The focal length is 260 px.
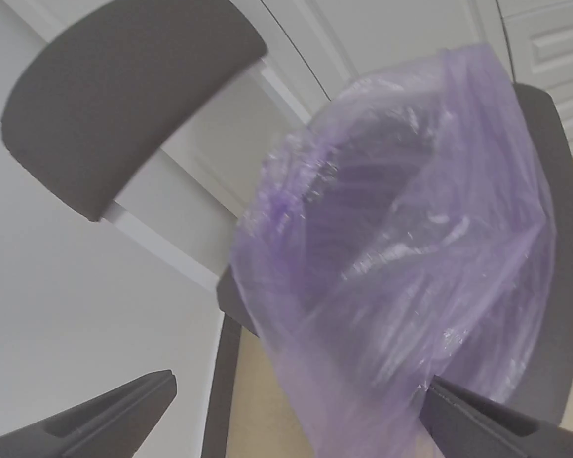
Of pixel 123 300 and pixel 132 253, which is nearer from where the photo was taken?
pixel 123 300

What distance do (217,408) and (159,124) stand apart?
0.751 metres

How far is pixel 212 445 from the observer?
1.838ft

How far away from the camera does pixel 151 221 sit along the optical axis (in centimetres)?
71.6

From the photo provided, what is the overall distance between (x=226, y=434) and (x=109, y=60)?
0.897m

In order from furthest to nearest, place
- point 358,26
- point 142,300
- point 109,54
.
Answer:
point 142,300 → point 358,26 → point 109,54

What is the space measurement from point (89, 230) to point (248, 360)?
615 mm

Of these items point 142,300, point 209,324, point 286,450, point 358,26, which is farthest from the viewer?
point 209,324

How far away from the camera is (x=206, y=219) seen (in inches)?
35.66

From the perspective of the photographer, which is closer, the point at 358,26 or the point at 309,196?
the point at 309,196

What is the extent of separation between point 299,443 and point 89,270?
2.217 feet

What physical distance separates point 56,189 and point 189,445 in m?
0.691

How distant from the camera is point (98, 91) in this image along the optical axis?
235mm

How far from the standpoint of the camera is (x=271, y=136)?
56.4 centimetres

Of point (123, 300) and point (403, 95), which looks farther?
point (123, 300)

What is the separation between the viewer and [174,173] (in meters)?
0.681

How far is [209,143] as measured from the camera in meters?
0.586

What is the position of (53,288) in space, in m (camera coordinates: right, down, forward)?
(-0.524, 0.121, 0.438)

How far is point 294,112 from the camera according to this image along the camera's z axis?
45.0 centimetres

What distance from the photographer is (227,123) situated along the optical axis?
543 mm

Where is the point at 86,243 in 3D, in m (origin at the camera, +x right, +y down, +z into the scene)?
(-0.506, 0.029, 0.545)

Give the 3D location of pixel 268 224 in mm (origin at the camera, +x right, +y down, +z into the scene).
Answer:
(-17, -5, 250)

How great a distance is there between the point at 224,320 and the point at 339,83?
2.488 feet
